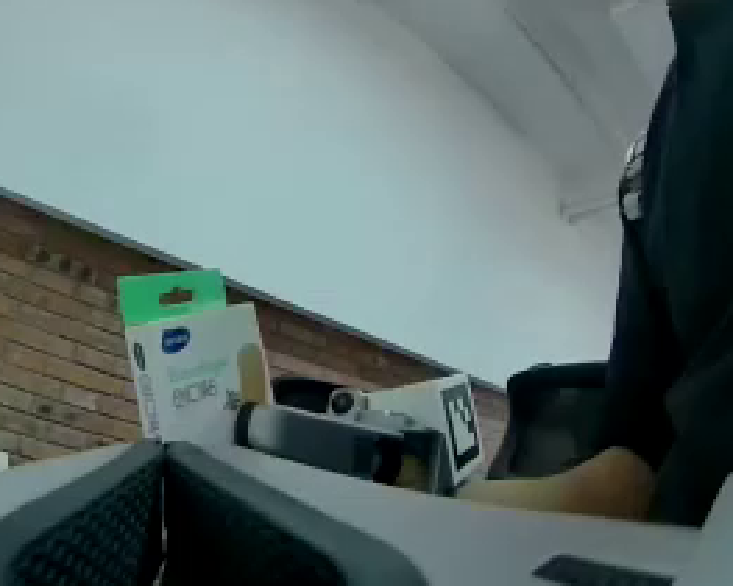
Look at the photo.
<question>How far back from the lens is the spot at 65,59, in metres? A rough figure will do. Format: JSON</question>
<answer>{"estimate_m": 0.9}</answer>
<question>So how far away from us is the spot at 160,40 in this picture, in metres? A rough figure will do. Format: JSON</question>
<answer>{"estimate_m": 1.1}</answer>
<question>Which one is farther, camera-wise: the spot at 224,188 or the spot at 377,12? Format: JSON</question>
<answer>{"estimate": "spot at 377,12"}</answer>
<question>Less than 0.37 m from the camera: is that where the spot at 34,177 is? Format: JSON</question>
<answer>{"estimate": false}</answer>
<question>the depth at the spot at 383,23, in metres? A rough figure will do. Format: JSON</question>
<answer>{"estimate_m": 2.1}</answer>
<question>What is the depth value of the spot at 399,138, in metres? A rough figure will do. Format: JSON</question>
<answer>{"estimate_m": 2.0}</answer>
